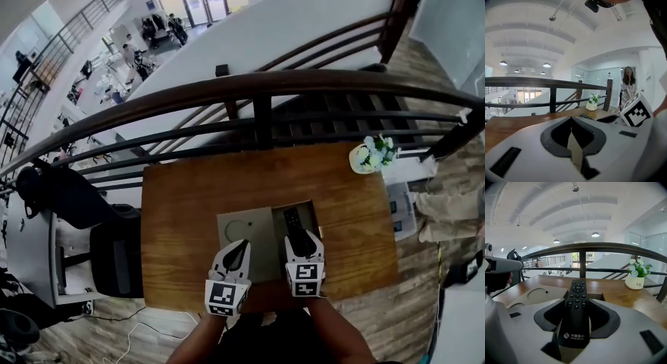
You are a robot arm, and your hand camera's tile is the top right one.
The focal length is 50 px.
Would you say the point at 587,72 lies more than 10 m from where the camera is?
Nope.
For this image, determine the depth of the point at 617,73.
2.81 m.
Of the point at 533,66 and the point at 581,47, which lies nearer to the camera?
The point at 581,47.
Let me know the depth of the point at 611,108.
2.66 m.
How far would I have to move to get from the point at 611,108 to the point at 617,73 in a straight line?
2.10 m.
What's the depth to the point at 567,56?
3.25 m.
What's the z-distance of the point at 572,57 from the camera?
2.86 m.
